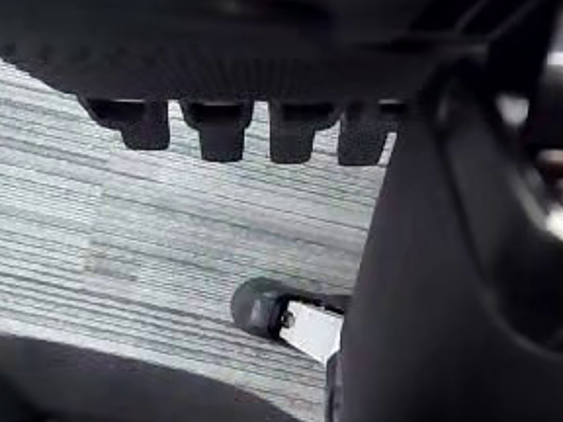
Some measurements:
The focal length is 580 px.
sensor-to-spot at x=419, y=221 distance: 6.3 cm
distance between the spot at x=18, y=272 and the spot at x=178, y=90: 53.4 cm
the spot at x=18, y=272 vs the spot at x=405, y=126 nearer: the spot at x=405, y=126
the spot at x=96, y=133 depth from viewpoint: 55.6 cm
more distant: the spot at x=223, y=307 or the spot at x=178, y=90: the spot at x=223, y=307
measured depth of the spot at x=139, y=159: 55.6 cm
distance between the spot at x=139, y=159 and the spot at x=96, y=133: 4.7 cm
